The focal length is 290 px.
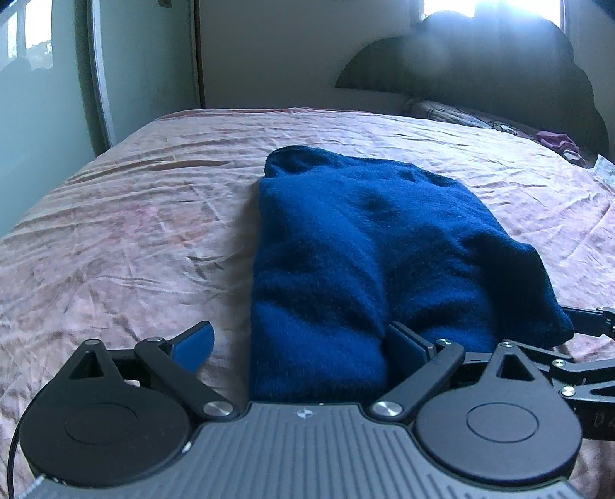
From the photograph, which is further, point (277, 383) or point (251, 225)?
point (251, 225)

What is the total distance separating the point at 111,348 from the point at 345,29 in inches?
61.21

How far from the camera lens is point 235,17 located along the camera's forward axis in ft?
3.62

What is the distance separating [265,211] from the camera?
20.9 cm

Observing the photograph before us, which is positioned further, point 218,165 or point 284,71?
point 284,71

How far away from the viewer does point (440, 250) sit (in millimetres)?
180

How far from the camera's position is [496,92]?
45.62 inches

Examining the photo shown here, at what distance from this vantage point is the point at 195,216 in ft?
0.86

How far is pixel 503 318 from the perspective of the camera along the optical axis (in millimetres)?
146

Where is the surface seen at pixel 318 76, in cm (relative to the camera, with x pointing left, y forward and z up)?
(-5.8, 129.8, 89.3)

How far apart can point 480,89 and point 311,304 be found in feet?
5.44

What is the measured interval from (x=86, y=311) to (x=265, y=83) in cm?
150.1

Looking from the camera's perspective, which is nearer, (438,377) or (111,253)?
(438,377)

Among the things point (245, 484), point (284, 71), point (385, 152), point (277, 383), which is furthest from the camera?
point (284, 71)

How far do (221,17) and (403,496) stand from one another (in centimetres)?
172.0

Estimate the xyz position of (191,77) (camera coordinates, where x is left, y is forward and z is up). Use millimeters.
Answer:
(613, 1246, 918)

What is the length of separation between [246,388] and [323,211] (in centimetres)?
12.4

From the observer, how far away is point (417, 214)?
20.3 centimetres

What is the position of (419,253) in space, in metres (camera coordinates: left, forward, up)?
(-0.073, 0.178, -0.002)

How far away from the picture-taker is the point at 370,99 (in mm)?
1338

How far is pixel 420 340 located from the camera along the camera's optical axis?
112mm

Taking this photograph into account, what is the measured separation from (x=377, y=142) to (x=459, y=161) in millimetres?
143

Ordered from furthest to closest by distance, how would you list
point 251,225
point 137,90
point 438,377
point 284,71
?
point 284,71
point 137,90
point 251,225
point 438,377
